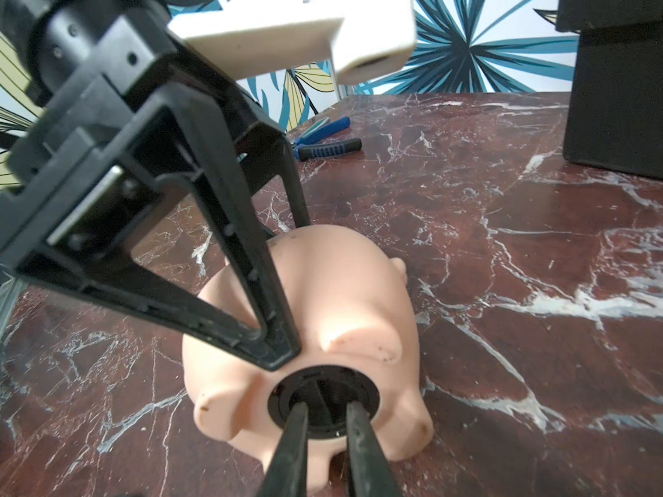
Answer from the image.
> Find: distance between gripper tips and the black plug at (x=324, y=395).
1.7cm
